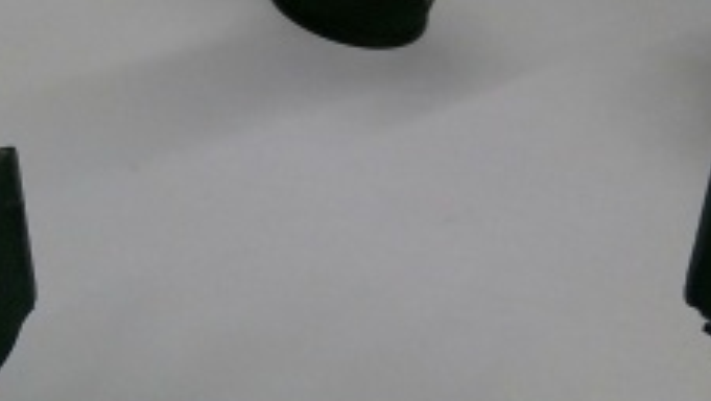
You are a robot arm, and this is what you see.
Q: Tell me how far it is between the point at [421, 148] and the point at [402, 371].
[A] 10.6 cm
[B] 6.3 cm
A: A
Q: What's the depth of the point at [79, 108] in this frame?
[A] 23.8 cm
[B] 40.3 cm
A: A
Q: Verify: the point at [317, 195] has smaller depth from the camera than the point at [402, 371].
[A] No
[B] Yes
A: A
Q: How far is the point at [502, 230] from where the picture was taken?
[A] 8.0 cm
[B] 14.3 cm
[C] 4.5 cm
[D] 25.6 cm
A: D
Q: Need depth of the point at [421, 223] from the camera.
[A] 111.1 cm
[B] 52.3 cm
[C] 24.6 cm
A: C
